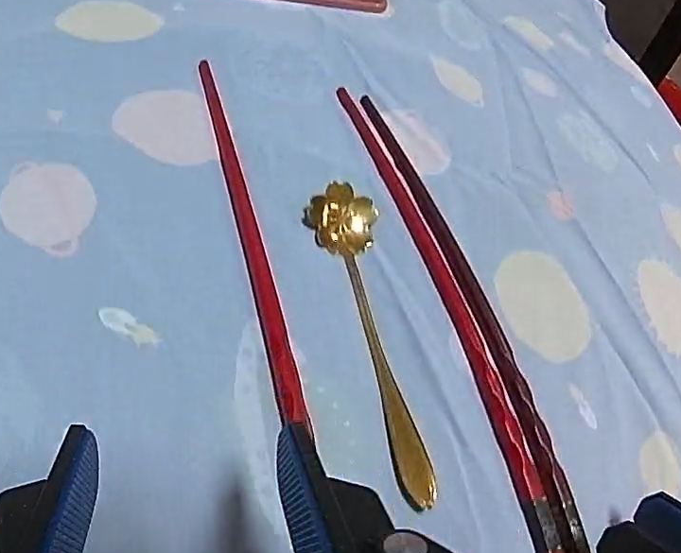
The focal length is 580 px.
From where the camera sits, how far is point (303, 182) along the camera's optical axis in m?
0.23

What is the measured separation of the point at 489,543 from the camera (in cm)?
17.0

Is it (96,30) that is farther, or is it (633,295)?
(633,295)

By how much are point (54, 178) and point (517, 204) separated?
208mm

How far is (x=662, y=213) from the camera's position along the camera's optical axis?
0.34 m

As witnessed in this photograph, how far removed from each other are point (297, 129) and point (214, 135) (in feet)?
0.13

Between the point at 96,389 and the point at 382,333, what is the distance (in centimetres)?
9.7

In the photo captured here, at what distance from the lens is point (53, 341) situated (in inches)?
6.07

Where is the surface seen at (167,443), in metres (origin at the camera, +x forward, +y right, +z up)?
(0.151, -0.046, -0.047)

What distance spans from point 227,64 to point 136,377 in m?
0.16

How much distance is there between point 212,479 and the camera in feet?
0.49

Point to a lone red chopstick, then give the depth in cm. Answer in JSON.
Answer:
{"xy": [248, 250], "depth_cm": 19.9}

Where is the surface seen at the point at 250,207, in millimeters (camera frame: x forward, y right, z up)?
(209, -32, 25)

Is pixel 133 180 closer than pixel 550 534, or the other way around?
pixel 550 534

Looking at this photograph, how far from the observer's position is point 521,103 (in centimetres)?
33.9

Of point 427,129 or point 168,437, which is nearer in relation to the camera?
point 168,437

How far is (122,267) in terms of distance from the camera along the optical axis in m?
0.18

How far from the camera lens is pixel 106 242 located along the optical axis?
7.10 inches
